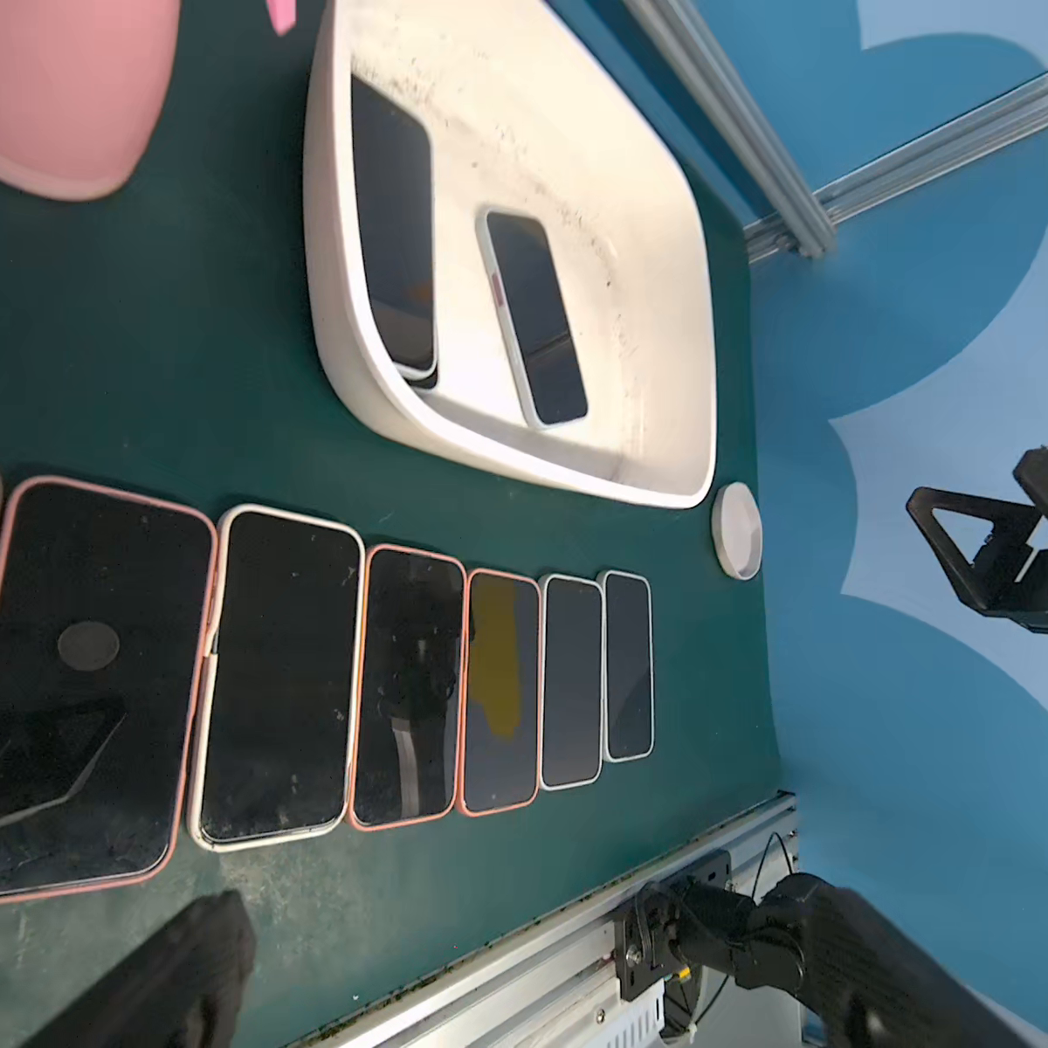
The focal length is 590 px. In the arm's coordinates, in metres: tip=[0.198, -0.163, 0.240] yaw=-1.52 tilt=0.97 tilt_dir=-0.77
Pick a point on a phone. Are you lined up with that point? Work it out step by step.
Phone: at (90, 652)
Going straight down, the gripper lands at: (143, 738)
Error right in the image ≈ -0.020 m
Error up in the image ≈ 0.034 m
Image right, in the arm's axes = (cos(yaw), sin(yaw)) = (cos(-1.52), sin(-1.52)) = (0.051, -0.999)
Image up, in the arm's axes = (-sin(yaw), cos(yaw)) = (0.999, 0.051)
Move = error right · image right + error up · image up = -0.020 · (0.051, -0.999) + 0.034 · (0.999, 0.051) = (0.033, 0.022) m
Target = tip + move = (0.198, -0.163) + (0.033, 0.022) = (0.231, -0.141) m
Distance to move = √(0.033² + 0.022²) = 0.040 m
Lined up (within 0.02 m)? 0.040 ≥ 0.02, so no
